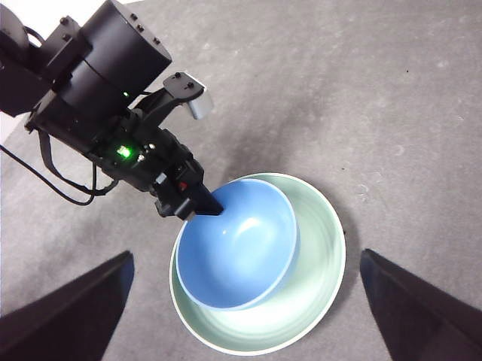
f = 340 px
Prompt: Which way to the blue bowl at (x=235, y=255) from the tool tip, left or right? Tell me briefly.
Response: Confirmed: left.

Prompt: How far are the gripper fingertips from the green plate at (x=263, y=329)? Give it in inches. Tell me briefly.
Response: 9.9 inches away.

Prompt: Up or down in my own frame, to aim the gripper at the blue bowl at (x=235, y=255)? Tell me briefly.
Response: Move the gripper down.

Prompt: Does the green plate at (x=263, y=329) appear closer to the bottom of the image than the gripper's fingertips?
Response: Yes.

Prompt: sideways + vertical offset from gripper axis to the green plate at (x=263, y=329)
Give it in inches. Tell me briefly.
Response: Shift 0.6 inches to the right and 7.6 inches down.

